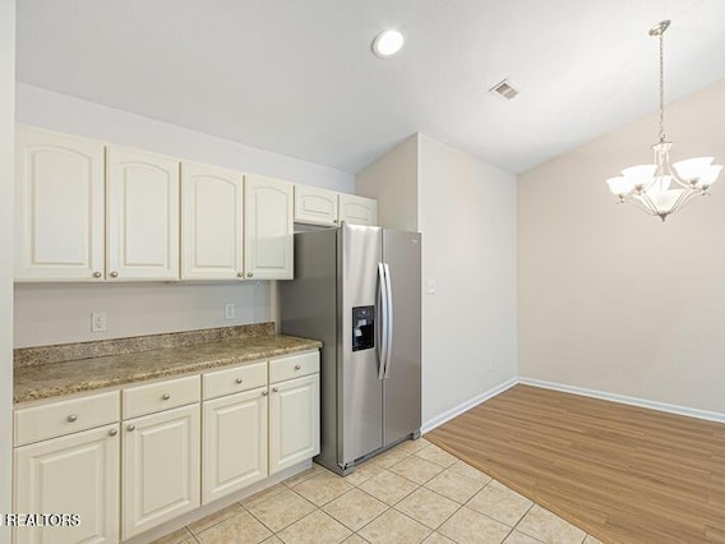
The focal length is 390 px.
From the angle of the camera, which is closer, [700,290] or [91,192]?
[91,192]

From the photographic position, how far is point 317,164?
3.63 meters

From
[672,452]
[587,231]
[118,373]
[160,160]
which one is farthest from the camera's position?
[587,231]

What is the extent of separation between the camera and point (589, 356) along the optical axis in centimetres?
434

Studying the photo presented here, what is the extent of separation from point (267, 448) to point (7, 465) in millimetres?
1266

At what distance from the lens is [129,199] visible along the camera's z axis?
2.18 meters

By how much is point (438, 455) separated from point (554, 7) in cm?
313

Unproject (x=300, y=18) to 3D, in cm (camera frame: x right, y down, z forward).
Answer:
(-33, -135, 210)

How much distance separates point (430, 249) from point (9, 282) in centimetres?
282

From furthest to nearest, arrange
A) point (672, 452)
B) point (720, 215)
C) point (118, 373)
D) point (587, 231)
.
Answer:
point (587, 231)
point (720, 215)
point (672, 452)
point (118, 373)

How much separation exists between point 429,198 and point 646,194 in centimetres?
162

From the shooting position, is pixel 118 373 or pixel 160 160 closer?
pixel 118 373

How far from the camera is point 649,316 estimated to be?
395 cm

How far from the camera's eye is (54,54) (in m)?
2.05

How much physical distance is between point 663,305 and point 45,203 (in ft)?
16.5

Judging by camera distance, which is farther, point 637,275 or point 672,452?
point 637,275

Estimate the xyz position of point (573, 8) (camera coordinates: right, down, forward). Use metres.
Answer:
(1.29, -1.60, 2.33)

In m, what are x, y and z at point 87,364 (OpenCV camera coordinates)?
(-1.49, 0.50, 2.17)

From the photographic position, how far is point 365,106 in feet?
9.56

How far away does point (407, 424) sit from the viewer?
10.4 ft

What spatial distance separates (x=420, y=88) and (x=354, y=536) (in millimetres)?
2865

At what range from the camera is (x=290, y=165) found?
11.2 ft

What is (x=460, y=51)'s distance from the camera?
2517 millimetres
